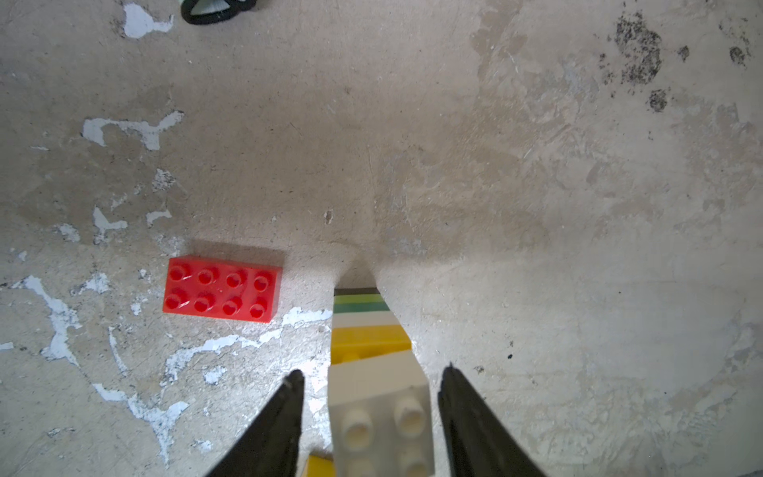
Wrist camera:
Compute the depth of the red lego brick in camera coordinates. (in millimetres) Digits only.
167

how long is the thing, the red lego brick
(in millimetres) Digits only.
66

